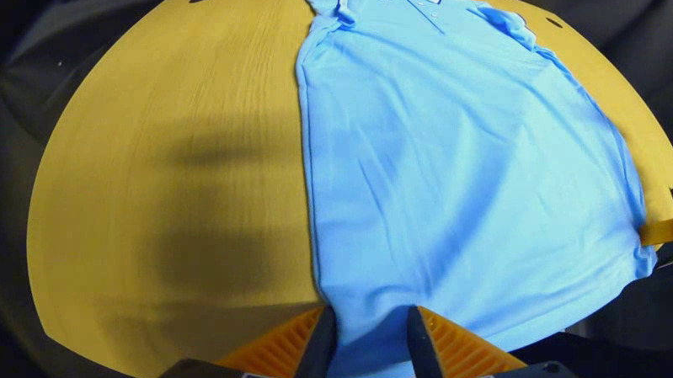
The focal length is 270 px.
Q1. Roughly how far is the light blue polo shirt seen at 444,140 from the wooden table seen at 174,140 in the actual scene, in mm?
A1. 206 mm

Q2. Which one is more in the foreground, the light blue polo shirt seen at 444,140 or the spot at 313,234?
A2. The spot at 313,234

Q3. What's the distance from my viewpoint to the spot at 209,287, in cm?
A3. 13.8 cm

